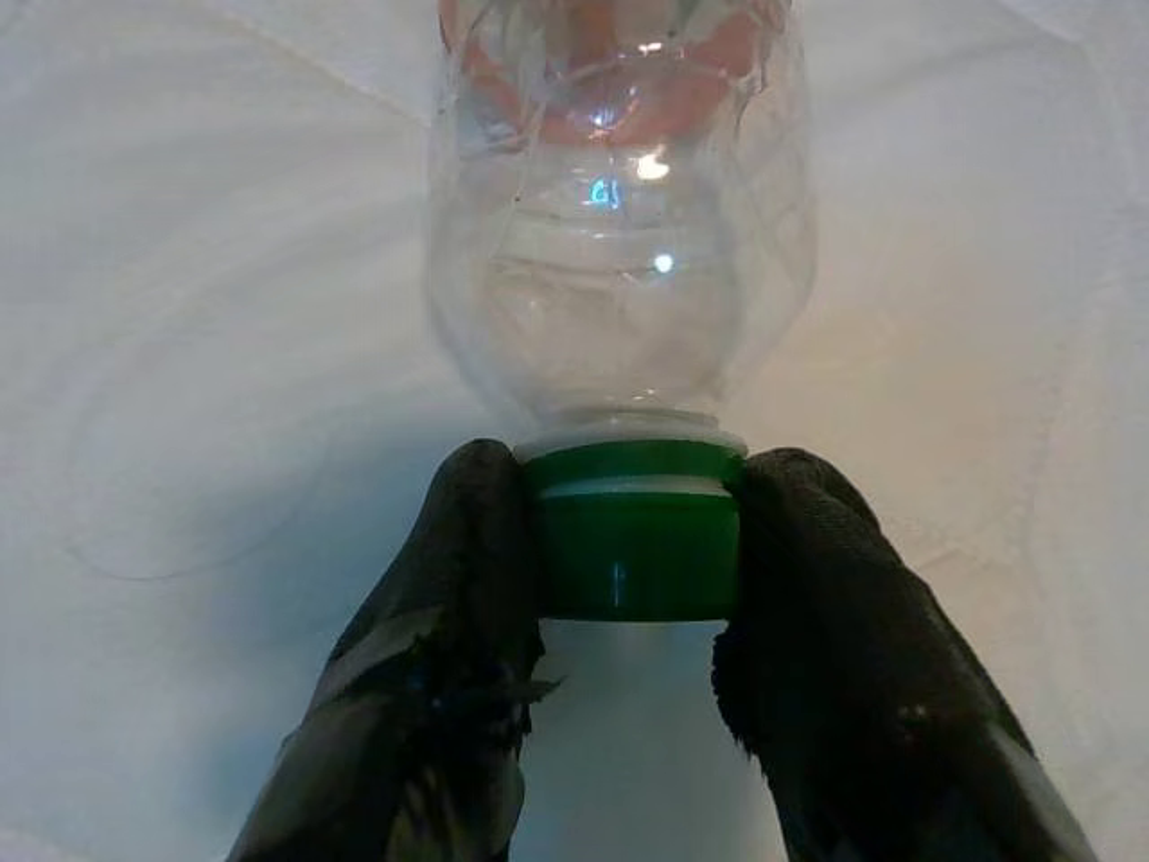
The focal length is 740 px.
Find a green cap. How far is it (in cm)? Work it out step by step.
Pixel: (632, 528)
Edge pixels: (535, 529), (738, 529)
Size in pixels = 738 - 535 = 203 px
True size: about 2.3 cm
Depth = focal length * true size / size in pixels = 740 * 2.3 / 203 = 8.4 cm
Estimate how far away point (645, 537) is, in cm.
8.0
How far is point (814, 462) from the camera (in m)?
0.089
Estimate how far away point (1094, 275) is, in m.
0.144
